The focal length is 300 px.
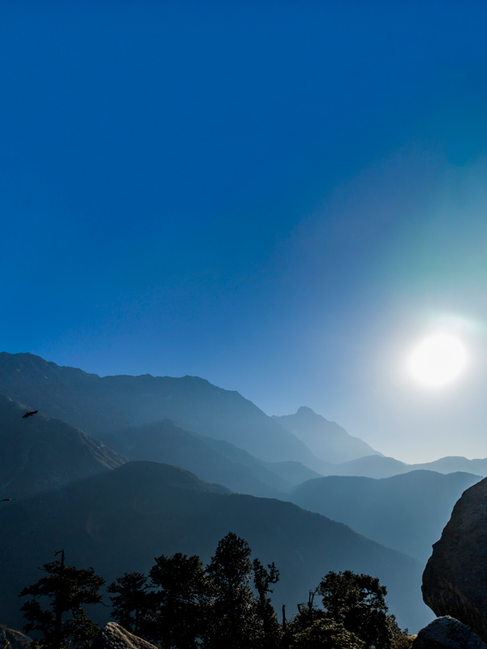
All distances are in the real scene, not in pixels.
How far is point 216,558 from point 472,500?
27425 millimetres

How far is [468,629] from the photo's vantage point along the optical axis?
1295cm

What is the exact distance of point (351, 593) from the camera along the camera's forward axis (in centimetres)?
3159

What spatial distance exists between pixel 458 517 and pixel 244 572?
2307 centimetres

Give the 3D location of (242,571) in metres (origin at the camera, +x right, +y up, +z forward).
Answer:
(-0.14, -27.43, 33.72)

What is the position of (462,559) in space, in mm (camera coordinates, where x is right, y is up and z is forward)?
(15065, -16183, 20922)

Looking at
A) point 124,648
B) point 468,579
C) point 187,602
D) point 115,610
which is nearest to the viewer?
point 124,648

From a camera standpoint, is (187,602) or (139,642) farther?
(187,602)

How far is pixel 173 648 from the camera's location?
3606 centimetres

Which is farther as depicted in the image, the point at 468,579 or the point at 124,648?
the point at 468,579

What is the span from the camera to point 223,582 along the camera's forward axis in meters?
33.6

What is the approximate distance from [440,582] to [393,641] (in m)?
11.1

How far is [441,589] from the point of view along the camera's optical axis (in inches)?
834

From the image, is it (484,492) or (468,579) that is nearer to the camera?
(468,579)

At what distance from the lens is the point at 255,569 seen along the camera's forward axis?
3269 centimetres

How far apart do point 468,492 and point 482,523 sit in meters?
4.05

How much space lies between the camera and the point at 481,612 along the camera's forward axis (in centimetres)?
1752

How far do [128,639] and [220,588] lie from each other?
2781 centimetres

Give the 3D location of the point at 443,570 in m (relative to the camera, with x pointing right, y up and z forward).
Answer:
(14.22, -17.51, 21.59)

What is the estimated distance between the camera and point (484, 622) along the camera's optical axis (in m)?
17.1

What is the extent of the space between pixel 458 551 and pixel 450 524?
9.30 ft

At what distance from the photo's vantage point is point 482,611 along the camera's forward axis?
17.5 meters

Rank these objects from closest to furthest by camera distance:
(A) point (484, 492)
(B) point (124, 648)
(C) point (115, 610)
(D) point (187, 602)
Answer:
(B) point (124, 648) < (A) point (484, 492) < (D) point (187, 602) < (C) point (115, 610)
